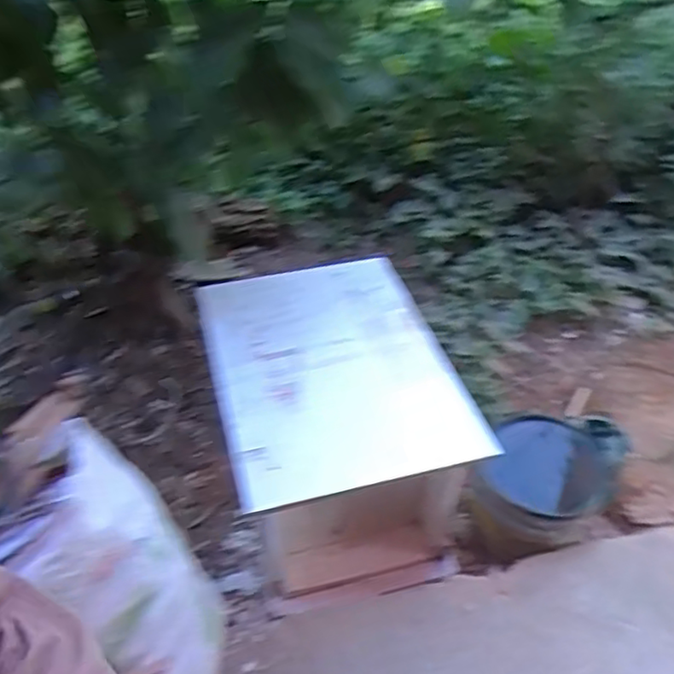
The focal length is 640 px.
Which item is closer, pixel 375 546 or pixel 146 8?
pixel 375 546

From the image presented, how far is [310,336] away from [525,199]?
4.966 feet

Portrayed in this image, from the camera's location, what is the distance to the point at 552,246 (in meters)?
2.61

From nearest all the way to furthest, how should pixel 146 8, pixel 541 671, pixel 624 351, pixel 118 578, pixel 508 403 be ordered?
pixel 118 578 < pixel 541 671 < pixel 146 8 < pixel 508 403 < pixel 624 351

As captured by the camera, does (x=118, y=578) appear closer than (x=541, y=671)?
Yes

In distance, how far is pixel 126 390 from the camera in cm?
225.8

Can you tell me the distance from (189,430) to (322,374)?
2.536ft

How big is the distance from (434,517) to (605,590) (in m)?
0.48

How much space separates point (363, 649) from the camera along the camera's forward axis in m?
1.43

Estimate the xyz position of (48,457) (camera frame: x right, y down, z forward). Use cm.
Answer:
(-48.1, 20.1, 107.0)

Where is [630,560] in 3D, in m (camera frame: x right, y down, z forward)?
(0.700, 0.533, 1.529)

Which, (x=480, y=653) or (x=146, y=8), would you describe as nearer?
(x=480, y=653)

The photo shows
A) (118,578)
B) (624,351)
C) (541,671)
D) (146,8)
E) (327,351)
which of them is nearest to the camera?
(118,578)

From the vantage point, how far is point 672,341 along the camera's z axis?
2377 mm

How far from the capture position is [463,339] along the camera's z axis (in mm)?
2193

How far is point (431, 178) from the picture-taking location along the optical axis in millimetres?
2836

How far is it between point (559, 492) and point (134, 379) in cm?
145.8

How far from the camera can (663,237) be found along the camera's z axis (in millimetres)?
2534

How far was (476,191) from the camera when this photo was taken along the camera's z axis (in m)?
2.79

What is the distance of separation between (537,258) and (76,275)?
6.194 ft

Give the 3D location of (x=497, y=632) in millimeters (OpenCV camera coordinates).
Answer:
(360, 662, 1438)

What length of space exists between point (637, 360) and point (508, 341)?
1.630 ft

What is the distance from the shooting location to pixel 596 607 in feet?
4.79
